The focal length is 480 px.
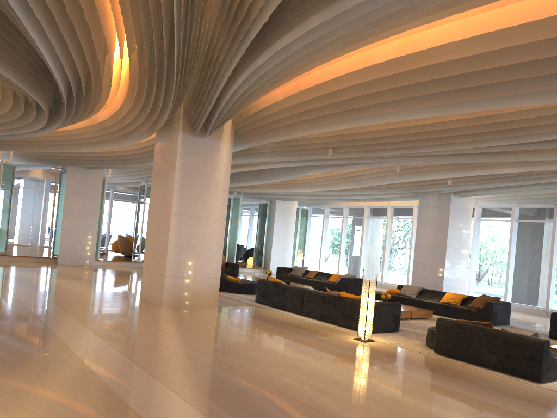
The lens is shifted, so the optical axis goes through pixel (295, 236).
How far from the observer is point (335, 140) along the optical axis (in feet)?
33.3

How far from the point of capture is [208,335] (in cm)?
737

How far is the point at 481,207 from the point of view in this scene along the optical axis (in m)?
17.3

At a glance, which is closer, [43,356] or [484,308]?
[43,356]

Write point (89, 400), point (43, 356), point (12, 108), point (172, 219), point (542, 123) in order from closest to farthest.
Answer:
point (89, 400)
point (43, 356)
point (542, 123)
point (172, 219)
point (12, 108)

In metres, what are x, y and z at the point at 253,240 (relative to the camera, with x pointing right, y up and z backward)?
(-2.53, -0.24, -29.11)

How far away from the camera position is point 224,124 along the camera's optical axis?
1027cm

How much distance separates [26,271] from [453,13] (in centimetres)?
1345

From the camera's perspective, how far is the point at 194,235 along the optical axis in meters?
9.96

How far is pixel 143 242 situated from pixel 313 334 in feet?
44.6

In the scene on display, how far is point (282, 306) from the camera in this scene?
424 inches

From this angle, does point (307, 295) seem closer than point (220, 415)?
No

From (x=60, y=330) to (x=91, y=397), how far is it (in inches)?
114

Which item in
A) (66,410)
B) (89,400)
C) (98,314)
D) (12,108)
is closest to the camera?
(66,410)

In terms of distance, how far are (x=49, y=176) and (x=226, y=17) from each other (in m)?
21.2

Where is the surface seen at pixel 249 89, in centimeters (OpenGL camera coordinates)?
(-68, 219, -717)

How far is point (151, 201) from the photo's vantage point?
10.5 metres

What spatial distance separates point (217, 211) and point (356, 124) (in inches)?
151

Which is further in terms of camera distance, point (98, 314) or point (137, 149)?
point (137, 149)

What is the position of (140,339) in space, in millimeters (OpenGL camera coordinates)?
(-2133, -1421, -6657)

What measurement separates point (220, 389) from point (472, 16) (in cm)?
474

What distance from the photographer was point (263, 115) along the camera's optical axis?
9.03 m

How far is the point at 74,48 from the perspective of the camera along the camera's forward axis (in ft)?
20.8
